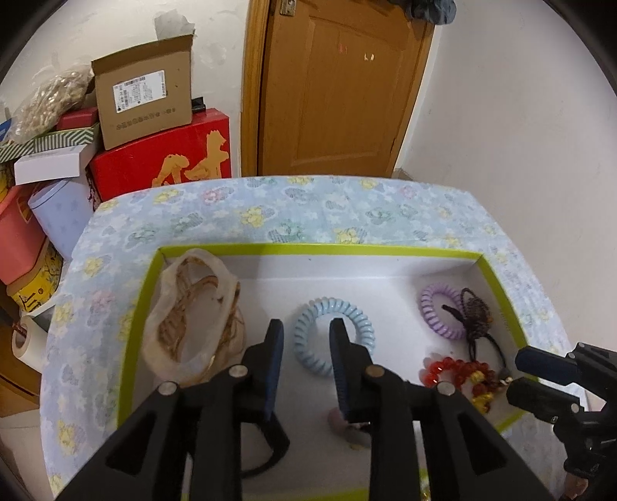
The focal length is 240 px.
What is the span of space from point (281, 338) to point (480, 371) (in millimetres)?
149

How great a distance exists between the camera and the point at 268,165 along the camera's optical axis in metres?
0.85

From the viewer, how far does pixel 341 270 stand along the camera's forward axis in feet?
0.58

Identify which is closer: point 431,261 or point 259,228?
point 431,261

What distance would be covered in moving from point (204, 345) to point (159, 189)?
0.23 meters

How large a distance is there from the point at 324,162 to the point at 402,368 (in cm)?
100.2

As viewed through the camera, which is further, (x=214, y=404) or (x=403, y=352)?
(x=403, y=352)

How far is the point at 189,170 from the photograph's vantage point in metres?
0.57

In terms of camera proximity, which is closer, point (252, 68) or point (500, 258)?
point (500, 258)

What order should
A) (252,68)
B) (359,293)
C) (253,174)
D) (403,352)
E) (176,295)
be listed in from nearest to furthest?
(176,295)
(403,352)
(359,293)
(252,68)
(253,174)

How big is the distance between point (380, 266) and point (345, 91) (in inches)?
35.57

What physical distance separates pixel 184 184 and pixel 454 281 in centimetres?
31.5

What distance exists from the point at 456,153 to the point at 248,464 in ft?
4.44

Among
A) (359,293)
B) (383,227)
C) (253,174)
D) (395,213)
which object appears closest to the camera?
(359,293)

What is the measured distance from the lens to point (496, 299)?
162 millimetres

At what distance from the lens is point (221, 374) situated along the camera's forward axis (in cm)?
7.6

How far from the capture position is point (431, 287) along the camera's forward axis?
18.3cm

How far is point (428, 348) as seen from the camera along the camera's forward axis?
150 millimetres

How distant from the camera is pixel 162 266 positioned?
143 millimetres

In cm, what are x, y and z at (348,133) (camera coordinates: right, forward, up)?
(19.6, 93.0, 58.4)

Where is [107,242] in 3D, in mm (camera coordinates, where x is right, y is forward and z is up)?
(-200, 177, 21)

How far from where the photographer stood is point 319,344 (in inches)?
5.74

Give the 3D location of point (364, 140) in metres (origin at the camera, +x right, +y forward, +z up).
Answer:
(0.286, 1.002, 0.597)
